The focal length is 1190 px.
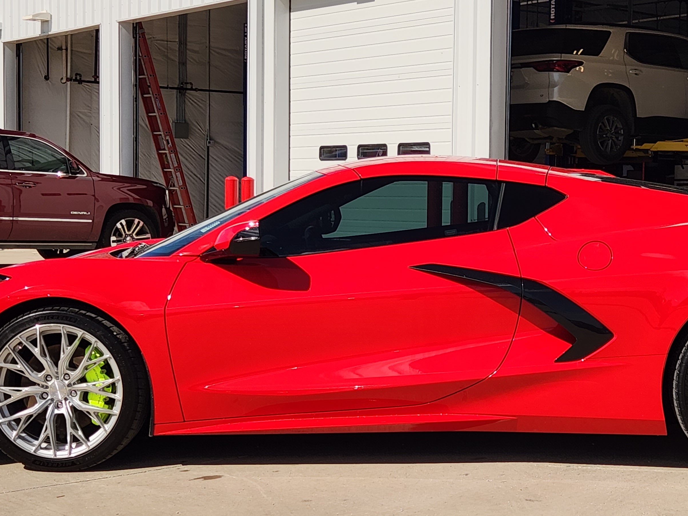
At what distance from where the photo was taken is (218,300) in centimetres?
484

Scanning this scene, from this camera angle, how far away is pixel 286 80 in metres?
16.3

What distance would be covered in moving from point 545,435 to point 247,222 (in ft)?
5.91

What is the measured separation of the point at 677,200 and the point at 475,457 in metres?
1.39

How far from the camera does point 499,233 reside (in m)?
4.86

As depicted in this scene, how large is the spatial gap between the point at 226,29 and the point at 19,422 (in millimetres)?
22914

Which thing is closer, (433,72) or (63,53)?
(433,72)

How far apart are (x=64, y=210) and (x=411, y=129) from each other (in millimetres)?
4710

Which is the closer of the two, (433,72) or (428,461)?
(428,461)

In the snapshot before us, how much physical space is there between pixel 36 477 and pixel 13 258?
14.6m

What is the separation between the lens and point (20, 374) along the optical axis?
499cm

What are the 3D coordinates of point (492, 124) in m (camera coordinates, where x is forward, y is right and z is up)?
(13.13, 1.64, 1.47)

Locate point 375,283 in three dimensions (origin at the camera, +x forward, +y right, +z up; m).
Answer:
(4.80, 0.13, -0.10)

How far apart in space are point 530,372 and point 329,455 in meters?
1.01

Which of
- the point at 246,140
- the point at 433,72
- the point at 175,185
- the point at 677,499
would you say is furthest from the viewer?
the point at 175,185

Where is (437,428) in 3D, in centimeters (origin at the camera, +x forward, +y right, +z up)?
(481, 38, -69)

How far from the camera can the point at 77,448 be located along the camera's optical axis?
16.2 feet

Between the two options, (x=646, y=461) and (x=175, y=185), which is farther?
(x=175, y=185)

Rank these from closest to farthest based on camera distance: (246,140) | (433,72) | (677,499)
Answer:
(677,499) < (433,72) < (246,140)

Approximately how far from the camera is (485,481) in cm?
466

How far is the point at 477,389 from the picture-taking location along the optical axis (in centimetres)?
475

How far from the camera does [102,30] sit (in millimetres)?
20274

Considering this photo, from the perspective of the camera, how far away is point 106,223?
16.2 metres
